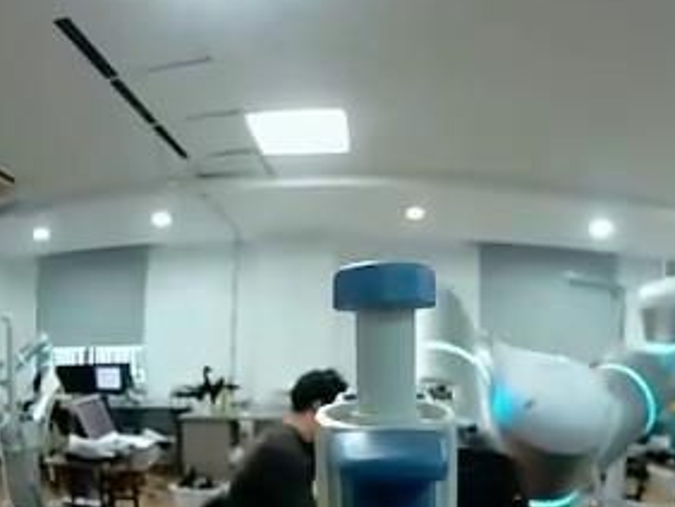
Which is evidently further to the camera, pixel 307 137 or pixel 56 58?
pixel 307 137

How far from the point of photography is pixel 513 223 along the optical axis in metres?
4.721

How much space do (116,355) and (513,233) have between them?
454.8 cm

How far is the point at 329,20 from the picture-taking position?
211.5 cm

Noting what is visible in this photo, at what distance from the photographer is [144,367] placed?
5.311 m

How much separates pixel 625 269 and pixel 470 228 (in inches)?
85.07

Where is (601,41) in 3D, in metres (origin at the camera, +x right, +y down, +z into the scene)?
(1.156, -1.070, 2.004)

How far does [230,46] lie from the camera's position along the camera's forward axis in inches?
90.27

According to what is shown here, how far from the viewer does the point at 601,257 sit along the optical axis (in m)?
5.464

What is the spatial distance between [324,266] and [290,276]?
36.8 cm

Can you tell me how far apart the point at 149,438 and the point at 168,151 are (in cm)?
203.7

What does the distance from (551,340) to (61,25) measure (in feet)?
17.515

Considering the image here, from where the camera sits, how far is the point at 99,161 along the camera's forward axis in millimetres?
3457

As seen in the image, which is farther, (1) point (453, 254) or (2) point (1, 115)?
(1) point (453, 254)

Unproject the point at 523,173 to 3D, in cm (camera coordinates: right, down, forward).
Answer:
(141.1, -68.2, 378.4)

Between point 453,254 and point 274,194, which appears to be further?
point 453,254

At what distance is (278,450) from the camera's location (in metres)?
1.773

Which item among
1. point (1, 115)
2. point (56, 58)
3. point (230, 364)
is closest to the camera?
point (56, 58)

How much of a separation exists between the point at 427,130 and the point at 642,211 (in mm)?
2188

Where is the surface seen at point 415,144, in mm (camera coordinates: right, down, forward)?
(517, -772, 3468)

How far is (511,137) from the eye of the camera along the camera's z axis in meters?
3.190

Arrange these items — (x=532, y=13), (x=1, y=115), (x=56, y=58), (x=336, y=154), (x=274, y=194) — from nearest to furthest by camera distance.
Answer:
(x=532, y=13), (x=56, y=58), (x=1, y=115), (x=336, y=154), (x=274, y=194)

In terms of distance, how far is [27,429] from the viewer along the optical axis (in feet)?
7.861
